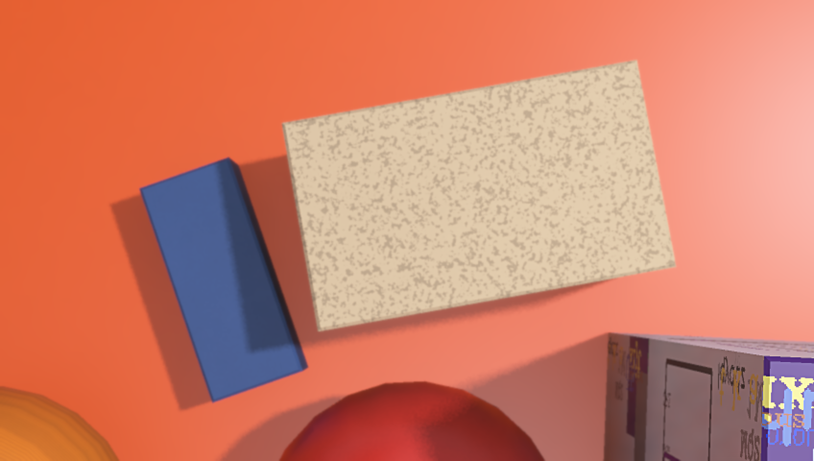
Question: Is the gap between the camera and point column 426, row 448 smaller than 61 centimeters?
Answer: yes

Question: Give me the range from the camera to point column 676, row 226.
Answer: 36.7 centimeters

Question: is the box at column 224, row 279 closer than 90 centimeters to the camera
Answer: yes

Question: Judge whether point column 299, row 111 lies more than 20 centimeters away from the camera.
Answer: yes

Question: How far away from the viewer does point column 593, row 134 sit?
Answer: 30.9 centimeters

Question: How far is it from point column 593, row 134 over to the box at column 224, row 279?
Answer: 10.5 centimeters

